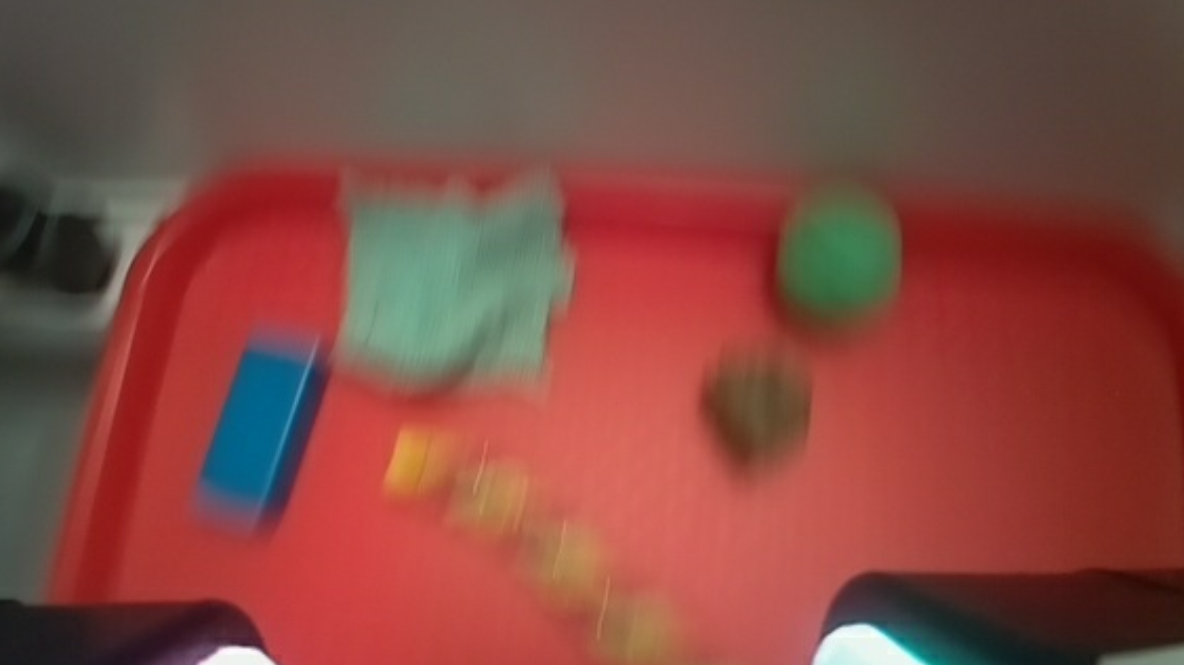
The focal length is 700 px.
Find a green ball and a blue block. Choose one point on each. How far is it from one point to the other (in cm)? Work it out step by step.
Green ball: at (838, 264), depth ≈ 25.4 cm
Blue block: at (259, 442), depth ≈ 26.9 cm
Offset in the image plane ≈ 22.9 cm
Depth offset = 26.9 − 25.4 = 1.5 cm
Straight-line distance = √(offset in the image plane² + depth offset²) = √(22.9² + 1.5²) = 22.9 cm
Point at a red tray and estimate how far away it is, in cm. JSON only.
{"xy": [1021, 421], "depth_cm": 26.2}
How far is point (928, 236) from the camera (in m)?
0.278
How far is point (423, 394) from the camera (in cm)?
27.8
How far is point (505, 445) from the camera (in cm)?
27.2
